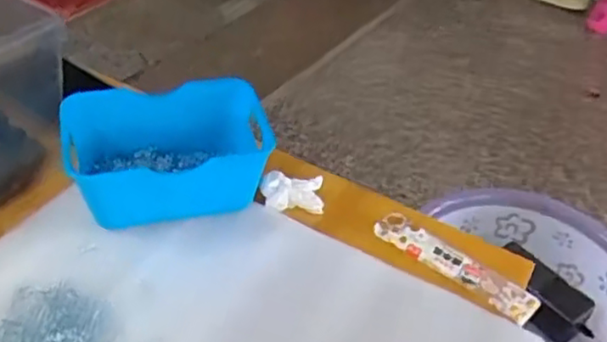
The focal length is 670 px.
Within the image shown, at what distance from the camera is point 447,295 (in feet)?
1.611

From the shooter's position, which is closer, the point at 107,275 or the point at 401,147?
the point at 107,275

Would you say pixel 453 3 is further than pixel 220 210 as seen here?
Yes

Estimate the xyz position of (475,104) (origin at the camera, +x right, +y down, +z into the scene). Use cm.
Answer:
(39.4, -15.1, 152.1)

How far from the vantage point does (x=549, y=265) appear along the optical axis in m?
0.876

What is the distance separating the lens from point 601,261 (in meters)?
0.841

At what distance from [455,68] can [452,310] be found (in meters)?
1.174

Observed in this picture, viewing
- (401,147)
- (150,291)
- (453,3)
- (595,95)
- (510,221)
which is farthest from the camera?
(453,3)

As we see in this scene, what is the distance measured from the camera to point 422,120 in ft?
4.705

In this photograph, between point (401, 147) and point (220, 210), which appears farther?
point (401, 147)

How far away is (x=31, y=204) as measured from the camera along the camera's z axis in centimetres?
52.3

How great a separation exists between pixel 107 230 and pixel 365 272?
0.195 m

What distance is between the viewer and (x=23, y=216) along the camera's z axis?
1.678 ft

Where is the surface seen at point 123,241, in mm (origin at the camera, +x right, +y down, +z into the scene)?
(-132, 52, 490)

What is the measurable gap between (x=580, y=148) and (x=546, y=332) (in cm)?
80.3

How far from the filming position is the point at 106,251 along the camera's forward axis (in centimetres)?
48.1

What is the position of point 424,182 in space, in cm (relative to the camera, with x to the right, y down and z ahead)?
(23.9, 2.4, 132.3)

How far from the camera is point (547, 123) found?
154.8 cm

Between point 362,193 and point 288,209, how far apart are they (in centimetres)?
6.9

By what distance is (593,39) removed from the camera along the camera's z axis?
1.847 meters

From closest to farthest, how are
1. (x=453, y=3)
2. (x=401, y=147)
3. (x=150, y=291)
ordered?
1. (x=150, y=291)
2. (x=401, y=147)
3. (x=453, y=3)

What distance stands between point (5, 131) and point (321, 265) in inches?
11.71

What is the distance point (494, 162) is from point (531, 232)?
0.571m
